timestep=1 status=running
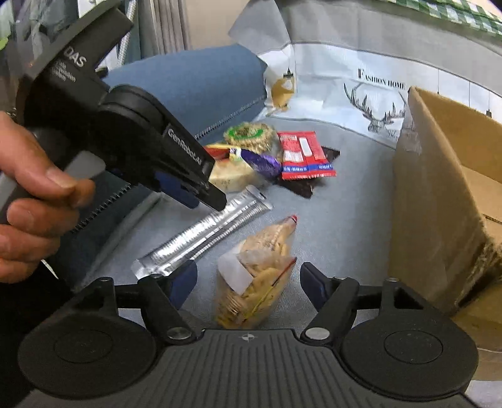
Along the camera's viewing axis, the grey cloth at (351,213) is 10.1 inches out.
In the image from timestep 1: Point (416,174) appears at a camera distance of 6.8 inches.
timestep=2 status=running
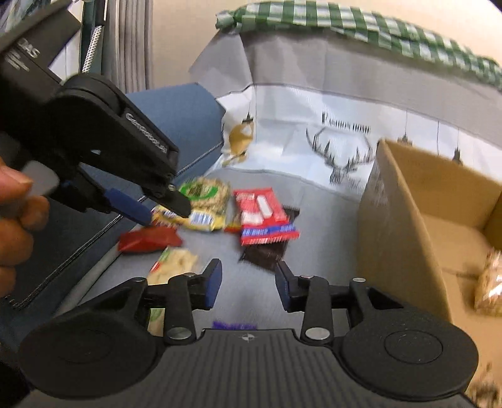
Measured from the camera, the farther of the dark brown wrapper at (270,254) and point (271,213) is point (271,213).
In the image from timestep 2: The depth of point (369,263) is 8.5 inches.
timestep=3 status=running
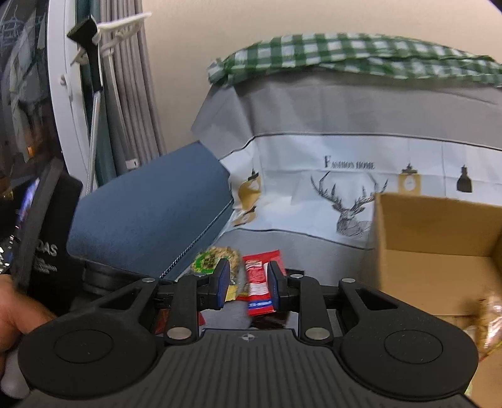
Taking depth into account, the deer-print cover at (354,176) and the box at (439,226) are 10.5 inches apart.
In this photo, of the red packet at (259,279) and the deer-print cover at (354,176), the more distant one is the deer-print cover.
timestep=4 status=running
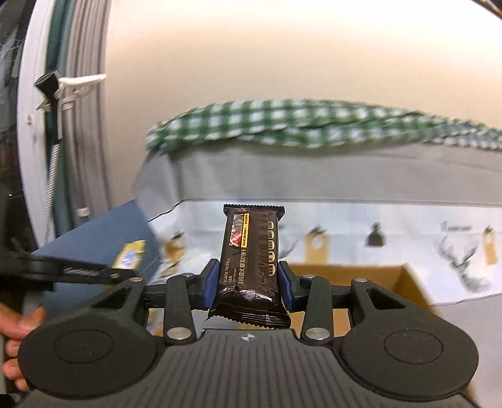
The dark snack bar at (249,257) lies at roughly 5.6 inches from the camera.
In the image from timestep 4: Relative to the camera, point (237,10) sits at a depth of 26.0 inches.
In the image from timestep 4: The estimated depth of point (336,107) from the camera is 23.9 inches.
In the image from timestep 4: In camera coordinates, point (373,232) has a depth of 22.7 inches.
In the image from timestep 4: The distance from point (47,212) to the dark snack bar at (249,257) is 32.7 inches.
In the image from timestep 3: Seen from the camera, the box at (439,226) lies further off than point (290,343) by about 9.0 inches.
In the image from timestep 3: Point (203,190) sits 17.9 inches from the camera.
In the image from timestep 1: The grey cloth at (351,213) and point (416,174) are 3.8 inches apart.
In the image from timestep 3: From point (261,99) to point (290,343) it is 23.3 inches.
